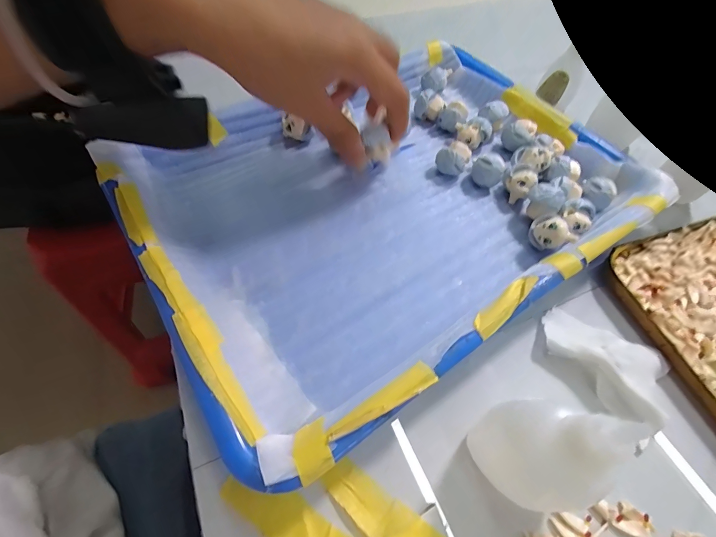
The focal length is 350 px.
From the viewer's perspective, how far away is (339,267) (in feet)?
0.749

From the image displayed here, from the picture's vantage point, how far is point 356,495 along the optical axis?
0.164 meters

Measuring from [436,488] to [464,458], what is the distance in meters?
0.021

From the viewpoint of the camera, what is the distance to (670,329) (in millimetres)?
208

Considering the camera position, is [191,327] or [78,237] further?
[78,237]

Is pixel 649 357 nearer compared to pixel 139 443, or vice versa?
pixel 649 357

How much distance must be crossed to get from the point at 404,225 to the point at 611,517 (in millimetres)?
189

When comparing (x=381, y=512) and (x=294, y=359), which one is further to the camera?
(x=294, y=359)

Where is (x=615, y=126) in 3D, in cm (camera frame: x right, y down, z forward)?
(23.4, -12.9, 31.6)

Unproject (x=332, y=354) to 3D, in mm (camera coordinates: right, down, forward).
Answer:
(-15, 49, 199)

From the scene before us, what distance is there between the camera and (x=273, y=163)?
27.5cm

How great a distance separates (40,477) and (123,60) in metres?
0.289

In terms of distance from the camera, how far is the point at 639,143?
314 millimetres

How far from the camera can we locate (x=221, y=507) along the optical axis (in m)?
0.161

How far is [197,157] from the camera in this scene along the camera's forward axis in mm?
261

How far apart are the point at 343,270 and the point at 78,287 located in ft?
2.080

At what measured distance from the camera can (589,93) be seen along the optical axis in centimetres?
32.7

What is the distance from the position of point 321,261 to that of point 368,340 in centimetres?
6.2

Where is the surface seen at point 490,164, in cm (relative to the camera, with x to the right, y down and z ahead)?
(9.8, -7.7, 25.7)

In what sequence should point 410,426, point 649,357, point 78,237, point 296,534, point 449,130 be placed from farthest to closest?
point 78,237 → point 449,130 → point 649,357 → point 410,426 → point 296,534

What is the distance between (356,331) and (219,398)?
0.267ft

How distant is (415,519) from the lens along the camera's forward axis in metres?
0.158

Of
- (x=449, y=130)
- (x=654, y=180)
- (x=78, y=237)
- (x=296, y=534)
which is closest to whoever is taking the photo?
(x=296, y=534)
